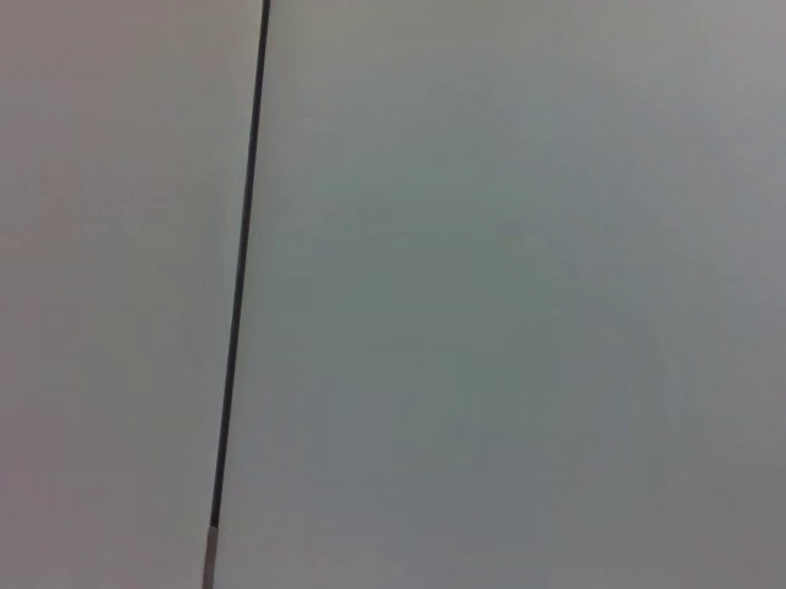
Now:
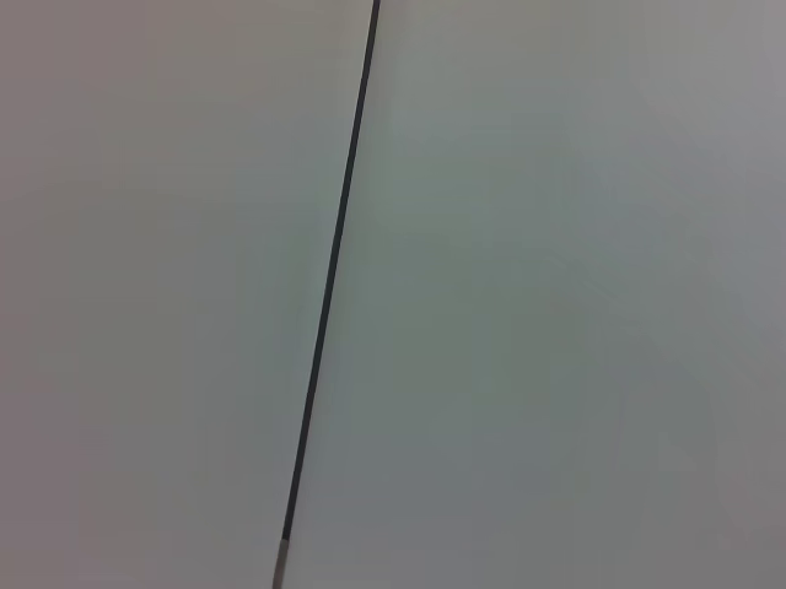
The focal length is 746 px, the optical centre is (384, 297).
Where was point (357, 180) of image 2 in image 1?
[264, 135]
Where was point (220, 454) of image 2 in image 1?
[130, 443]
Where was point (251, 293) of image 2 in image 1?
[151, 265]
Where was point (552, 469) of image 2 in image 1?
[491, 428]
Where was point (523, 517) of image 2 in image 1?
[464, 480]
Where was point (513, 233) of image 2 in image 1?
[436, 181]
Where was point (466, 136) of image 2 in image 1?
[378, 80]
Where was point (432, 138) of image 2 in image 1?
[343, 83]
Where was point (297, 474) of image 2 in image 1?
[219, 457]
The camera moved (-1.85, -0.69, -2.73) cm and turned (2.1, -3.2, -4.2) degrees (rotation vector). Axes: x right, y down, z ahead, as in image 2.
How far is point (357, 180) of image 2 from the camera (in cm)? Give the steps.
Match in image 1: (264, 135)
Lens distortion: small
Without the rotation = (264, 135) rotated by (-2.1, 3.2, 4.2) degrees = (318, 158)
Disparity in x = 318 - 357 = -39 px
Pixels from centre = 318 - 384 = -66 px
Depth = (focal length · move right - pixels from centre · move ahead) / disparity = (746 · (-1.85) - (-66) · (-2.73)) / (-39) = (-1380.1 - 180.18) / (-39) = -1560.28 / (-39) = 40.0 cm
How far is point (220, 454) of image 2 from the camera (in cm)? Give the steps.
Match in image 1: (130, 443)
Lens distortion: small
Without the rotation = (130, 443) rotated by (-2.1, 3.2, 4.2) degrees = (163, 451)
Disparity in x = 163 - 220 = -57 px
Pixels from centre = 163 - 384 = -221 px
Depth = (focal length · move right - pixels from centre · move ahead) / disparity = (746 · (-1.85) - (-221) · (-2.73)) / (-57) = (-1380.1 - 603.33) / (-57) = -1983.43 / (-57) = 34.8 cm
